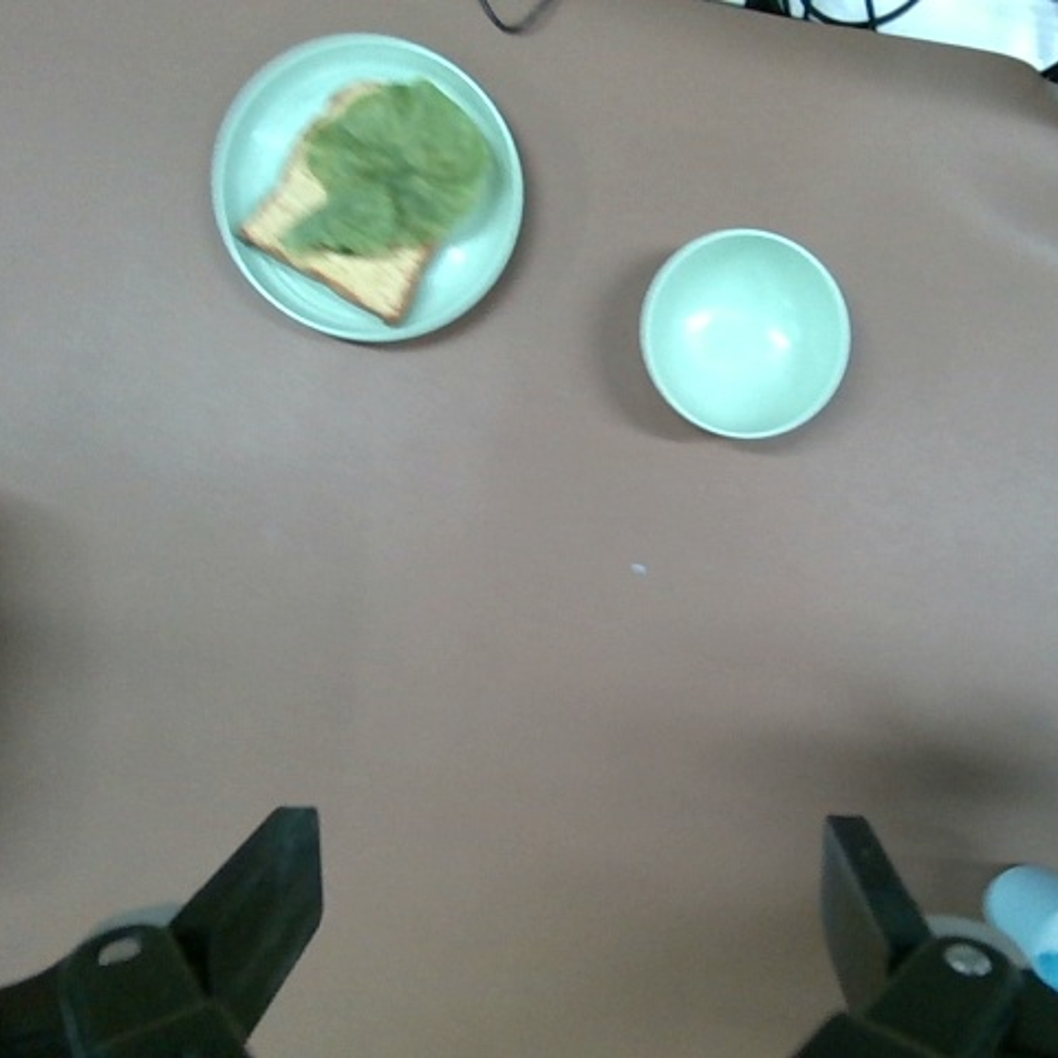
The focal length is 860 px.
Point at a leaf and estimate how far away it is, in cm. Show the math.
Pixel: (395, 173)
Endpoints: (308, 162), (486, 175)
Size in pixels = √((486 - 308)² + (175 - 162)²) = 178 px
Physical size ≈ 11.5 cm
Depth = focal length × physical size / size in pixels = 860 × 11.5 / 178 = 55.6 cm
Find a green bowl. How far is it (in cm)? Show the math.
Pixel: (746, 333)
Endpoints: (640, 335), (849, 335)
Size in pixels = 849 - 640 = 209 px
Physical size ≈ 14.0 cm
Depth = focal length × physical size / size in pixels = 860 × 14.0 / 209 = 57.6 cm
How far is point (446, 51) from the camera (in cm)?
58.4
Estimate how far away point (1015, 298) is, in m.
0.622
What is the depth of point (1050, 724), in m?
0.636
